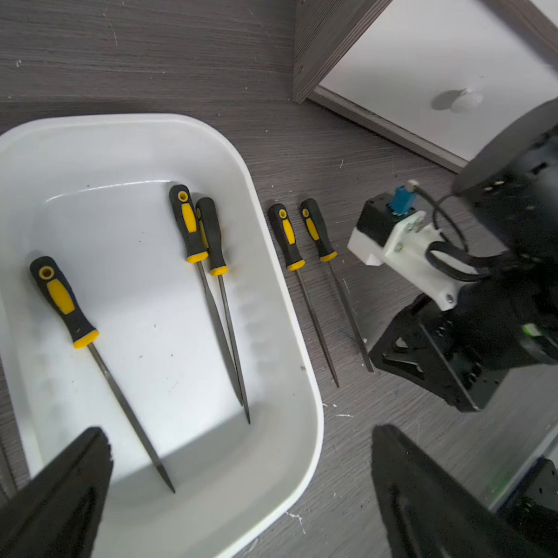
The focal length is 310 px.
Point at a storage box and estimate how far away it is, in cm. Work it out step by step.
Pixel: (109, 120)
Edge pixels: (3, 371), (291, 300)
Apparent size = sqrt((291 - 3)^2 + (371 - 300)^2) = 297 px
Real size ≈ 16.4 cm
Distance from the camera = focal length * real size / apparent size = 310 * 16.4 / 297 = 17.1 cm
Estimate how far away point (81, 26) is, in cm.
26.2
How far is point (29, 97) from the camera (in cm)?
23.3
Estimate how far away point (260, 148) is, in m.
0.319
